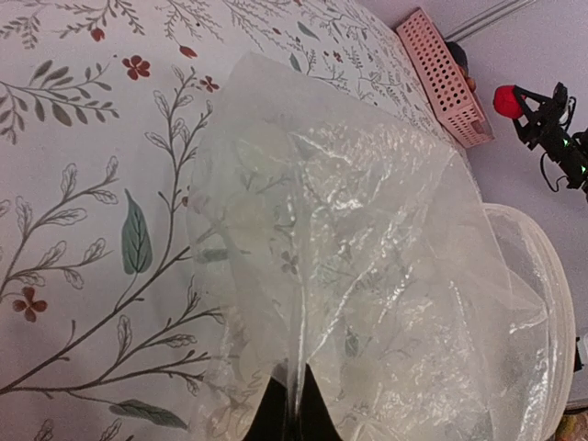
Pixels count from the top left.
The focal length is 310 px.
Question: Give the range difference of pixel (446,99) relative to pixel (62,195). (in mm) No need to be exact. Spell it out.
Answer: four hundred thirteen millimetres

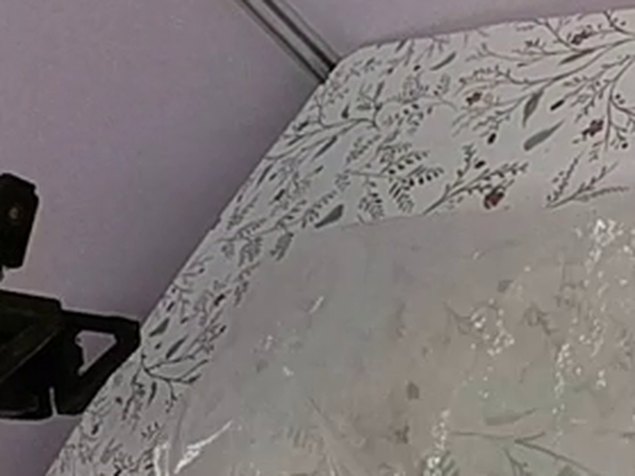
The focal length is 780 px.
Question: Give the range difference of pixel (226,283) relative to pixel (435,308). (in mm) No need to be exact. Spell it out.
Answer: two hundred fifty-two millimetres

